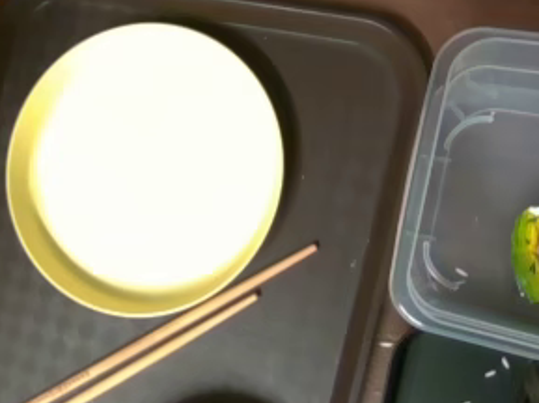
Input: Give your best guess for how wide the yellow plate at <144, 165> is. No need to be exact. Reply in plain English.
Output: Around 185 mm, I'd say.
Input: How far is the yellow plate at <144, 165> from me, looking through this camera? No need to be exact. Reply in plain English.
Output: The depth is 400 mm.
